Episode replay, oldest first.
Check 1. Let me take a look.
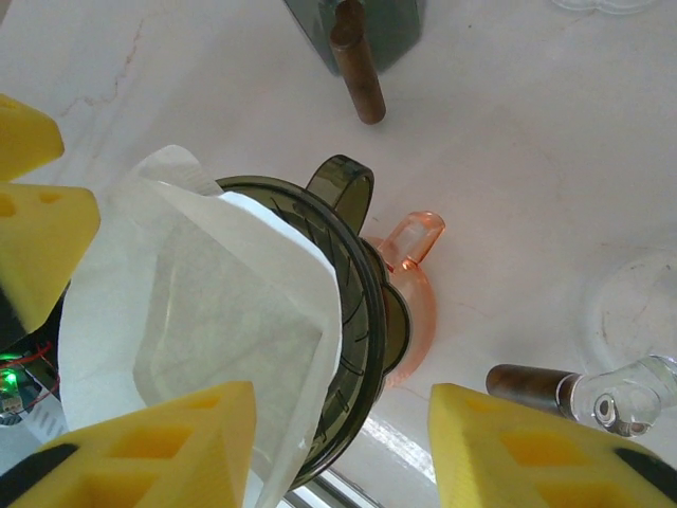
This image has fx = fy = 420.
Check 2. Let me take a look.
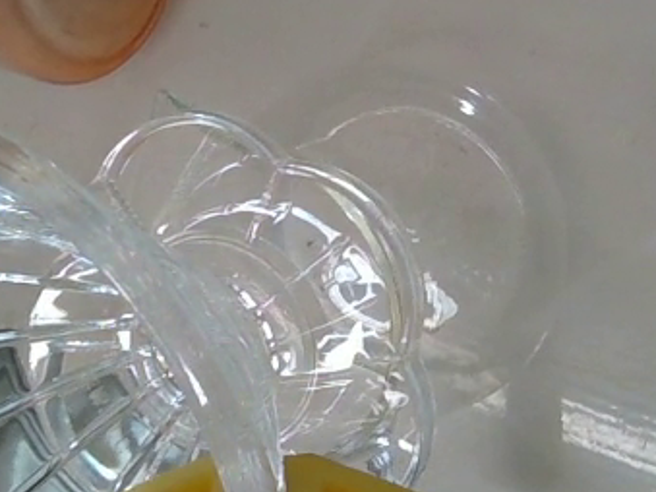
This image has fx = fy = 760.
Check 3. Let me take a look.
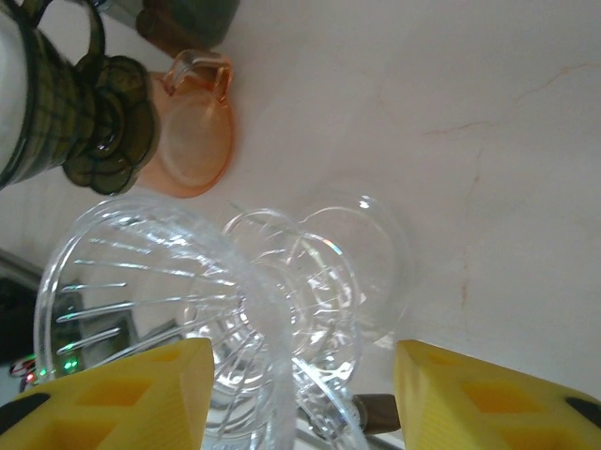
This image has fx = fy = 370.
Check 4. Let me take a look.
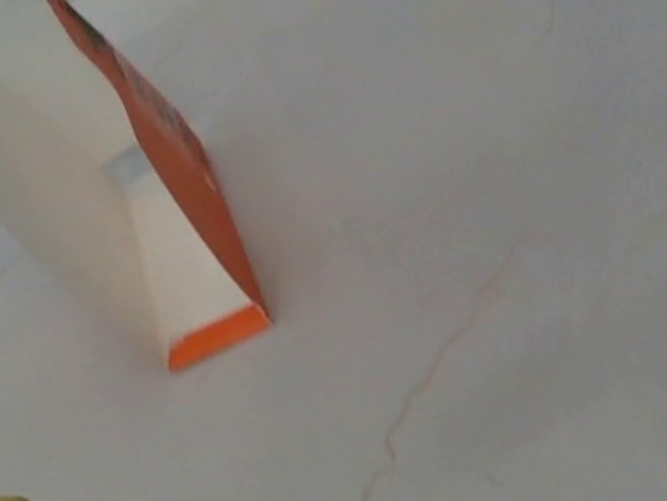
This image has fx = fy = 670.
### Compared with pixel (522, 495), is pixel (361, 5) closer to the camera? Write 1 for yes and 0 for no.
0

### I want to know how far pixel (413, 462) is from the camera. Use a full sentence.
The camera depth at pixel (413, 462) is 259 mm.

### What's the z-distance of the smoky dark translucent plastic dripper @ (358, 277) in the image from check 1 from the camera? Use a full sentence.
The camera is separated from the smoky dark translucent plastic dripper @ (358, 277) in the image from check 1 by 134 mm.

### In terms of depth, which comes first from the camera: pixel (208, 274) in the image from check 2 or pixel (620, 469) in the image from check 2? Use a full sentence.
Comparing pixel (208, 274) in the image from check 2 and pixel (620, 469) in the image from check 2, the smaller distance from the camera belongs to pixel (620, 469) in the image from check 2.

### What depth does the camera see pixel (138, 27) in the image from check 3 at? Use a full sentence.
The picture puts pixel (138, 27) in the image from check 3 at a depth of 227 mm.

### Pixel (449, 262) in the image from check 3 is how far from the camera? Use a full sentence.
The camera depth at pixel (449, 262) in the image from check 3 is 245 mm.

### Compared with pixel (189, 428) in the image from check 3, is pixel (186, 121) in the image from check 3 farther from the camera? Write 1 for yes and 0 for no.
1

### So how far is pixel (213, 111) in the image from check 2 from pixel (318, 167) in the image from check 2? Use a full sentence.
The distance of pixel (213, 111) in the image from check 2 from pixel (318, 167) in the image from check 2 is about 48 mm.

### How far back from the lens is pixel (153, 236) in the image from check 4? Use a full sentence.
Pixel (153, 236) in the image from check 4 lies at roughly 357 mm from the camera.

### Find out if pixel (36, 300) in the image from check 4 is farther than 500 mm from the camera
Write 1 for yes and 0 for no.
0

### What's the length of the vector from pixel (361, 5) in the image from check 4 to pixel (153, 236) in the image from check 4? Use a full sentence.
As the crow flies, pixel (361, 5) in the image from check 4 to pixel (153, 236) in the image from check 4 is 190 mm.

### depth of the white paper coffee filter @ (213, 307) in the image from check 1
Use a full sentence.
The camera depth at the white paper coffee filter @ (213, 307) in the image from check 1 is 135 mm.

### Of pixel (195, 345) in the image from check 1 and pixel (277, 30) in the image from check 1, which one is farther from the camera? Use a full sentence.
Comparing how far pixel (277, 30) in the image from check 1 and pixel (195, 345) in the image from check 1 are from the camera, the farther is pixel (277, 30) in the image from check 1.

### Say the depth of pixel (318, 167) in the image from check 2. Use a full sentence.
The estimated depth of pixel (318, 167) in the image from check 2 from the camera is 276 mm.

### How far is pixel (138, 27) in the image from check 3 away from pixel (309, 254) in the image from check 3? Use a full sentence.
Pixel (138, 27) in the image from check 3 and pixel (309, 254) in the image from check 3 are 191 mm apart.

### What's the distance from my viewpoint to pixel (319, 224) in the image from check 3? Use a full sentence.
In camera coordinates, pixel (319, 224) in the image from check 3 has a depth of 283 mm.

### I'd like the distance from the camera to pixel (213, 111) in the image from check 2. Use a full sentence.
From the lens, pixel (213, 111) in the image from check 2 is about 288 mm away.

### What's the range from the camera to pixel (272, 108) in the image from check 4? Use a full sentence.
The z-distance from the camera to pixel (272, 108) in the image from check 4 is 391 mm.

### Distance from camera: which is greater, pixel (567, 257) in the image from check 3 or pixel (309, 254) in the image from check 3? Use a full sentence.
When pixel (567, 257) in the image from check 3 and pixel (309, 254) in the image from check 3 are compared by camera distance, the farther is pixel (309, 254) in the image from check 3.

